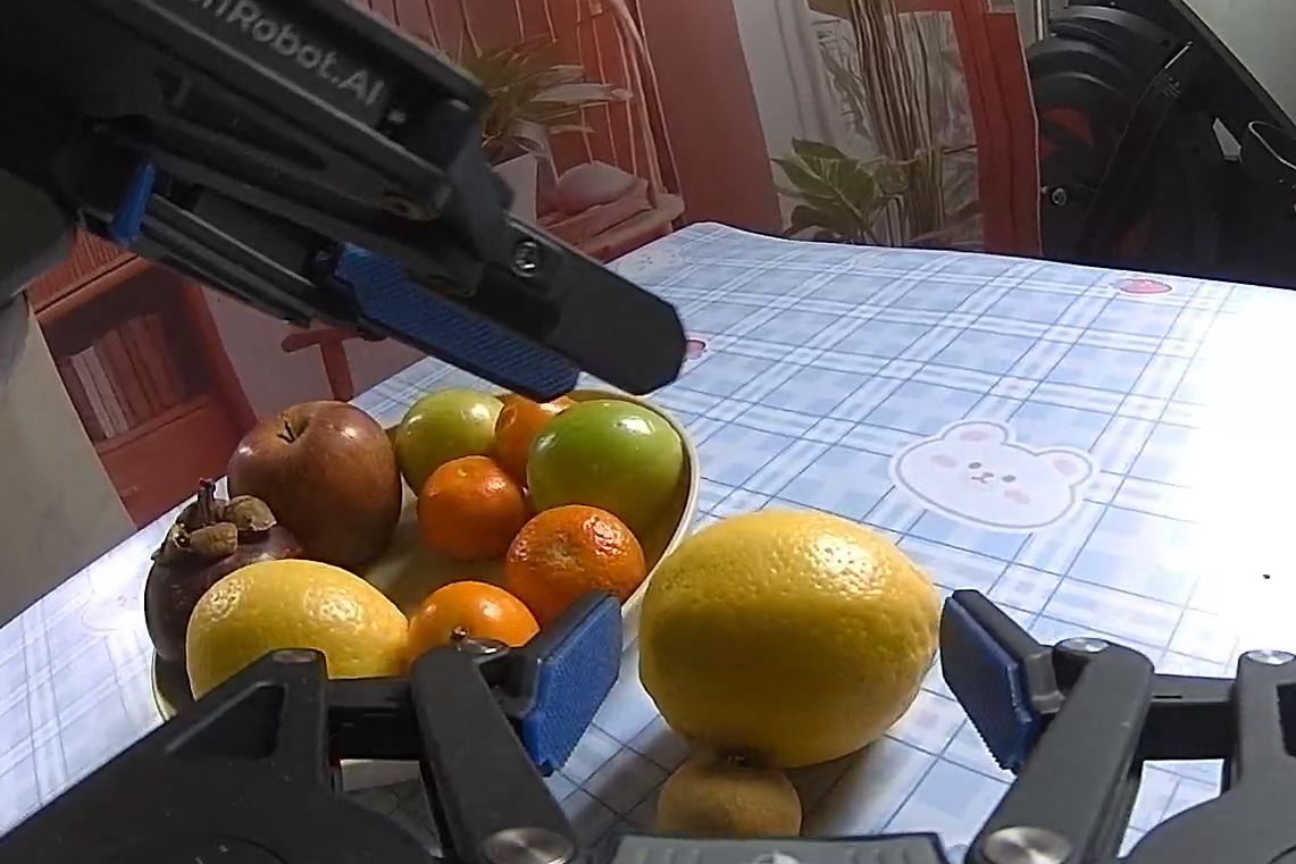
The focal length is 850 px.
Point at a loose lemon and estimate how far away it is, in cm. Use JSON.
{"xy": [788, 631], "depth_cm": 15.4}
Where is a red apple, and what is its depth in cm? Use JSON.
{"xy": [319, 484], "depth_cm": 24.8}
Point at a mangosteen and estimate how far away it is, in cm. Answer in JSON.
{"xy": [203, 558], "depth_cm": 20.1}
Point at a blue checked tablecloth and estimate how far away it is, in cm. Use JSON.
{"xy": [1294, 558], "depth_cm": 19.3}
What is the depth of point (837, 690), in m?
0.15
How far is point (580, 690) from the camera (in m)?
0.11
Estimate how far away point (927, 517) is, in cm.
24.9
